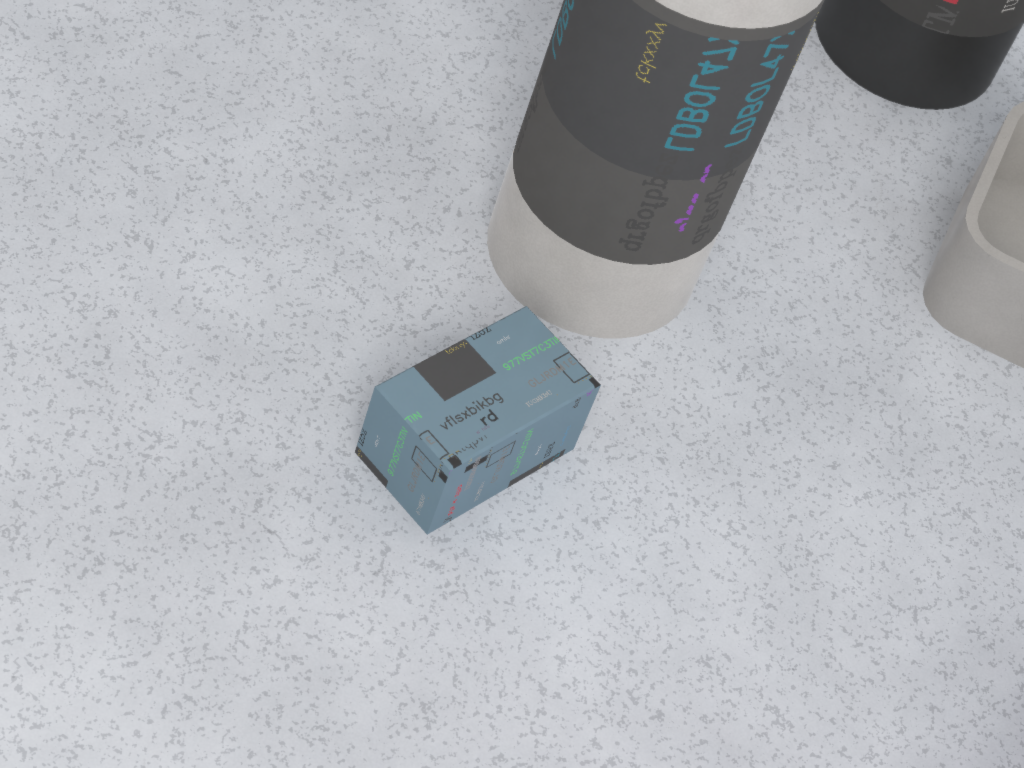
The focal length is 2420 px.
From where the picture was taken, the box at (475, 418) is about 0.75 metres away.
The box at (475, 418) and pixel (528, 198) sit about 0.09 metres from each other.
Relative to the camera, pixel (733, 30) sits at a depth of 0.72 metres.
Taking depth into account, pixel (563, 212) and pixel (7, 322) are 0.18 metres apart.
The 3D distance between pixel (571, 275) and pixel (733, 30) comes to 0.12 metres.
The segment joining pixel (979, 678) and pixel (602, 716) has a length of 0.13 metres.
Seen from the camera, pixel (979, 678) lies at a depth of 0.78 metres.
